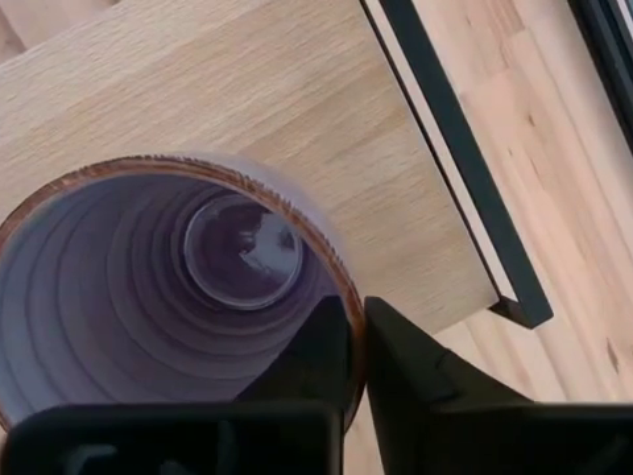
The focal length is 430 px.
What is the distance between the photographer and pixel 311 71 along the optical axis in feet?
0.65

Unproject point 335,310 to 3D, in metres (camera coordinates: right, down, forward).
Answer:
(0.004, 0.016, 0.094)

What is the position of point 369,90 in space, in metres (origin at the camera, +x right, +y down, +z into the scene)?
(0.025, -0.069, 0.199)

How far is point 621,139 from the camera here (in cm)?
35.9

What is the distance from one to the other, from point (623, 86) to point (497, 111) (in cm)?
10.2

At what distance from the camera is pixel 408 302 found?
0.666 ft

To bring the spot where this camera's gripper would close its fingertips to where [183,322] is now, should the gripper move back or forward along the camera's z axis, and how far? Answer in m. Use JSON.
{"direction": "forward", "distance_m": 0.040}

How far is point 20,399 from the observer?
4.07 inches

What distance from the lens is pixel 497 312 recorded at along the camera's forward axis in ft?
0.65

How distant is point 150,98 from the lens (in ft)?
0.63

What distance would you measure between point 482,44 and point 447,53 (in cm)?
3.0

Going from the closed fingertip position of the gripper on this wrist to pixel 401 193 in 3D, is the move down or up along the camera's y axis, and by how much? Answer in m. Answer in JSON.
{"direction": "up", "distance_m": 0.040}

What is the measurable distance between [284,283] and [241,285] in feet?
0.05

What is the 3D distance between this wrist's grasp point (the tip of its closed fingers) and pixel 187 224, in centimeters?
7.7

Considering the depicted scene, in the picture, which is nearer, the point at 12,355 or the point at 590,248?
the point at 12,355

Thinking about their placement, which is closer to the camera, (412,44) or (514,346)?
(412,44)

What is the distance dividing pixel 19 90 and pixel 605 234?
0.43 meters

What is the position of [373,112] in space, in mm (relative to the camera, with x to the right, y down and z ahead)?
(27, -58, 199)

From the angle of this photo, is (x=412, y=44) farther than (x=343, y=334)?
Yes

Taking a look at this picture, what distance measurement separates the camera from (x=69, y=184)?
9.1cm

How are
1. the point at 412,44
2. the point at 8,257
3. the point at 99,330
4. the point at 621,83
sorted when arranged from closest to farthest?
the point at 8,257
the point at 99,330
the point at 412,44
the point at 621,83

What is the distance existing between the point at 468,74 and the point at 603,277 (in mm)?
211

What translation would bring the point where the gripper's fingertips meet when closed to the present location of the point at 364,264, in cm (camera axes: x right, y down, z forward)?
(1.1, -0.7, 9.1)

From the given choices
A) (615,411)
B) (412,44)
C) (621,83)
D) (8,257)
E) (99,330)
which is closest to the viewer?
(615,411)

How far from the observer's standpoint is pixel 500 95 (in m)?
0.35

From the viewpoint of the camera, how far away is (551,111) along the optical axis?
1.164 ft

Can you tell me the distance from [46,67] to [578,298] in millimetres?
409
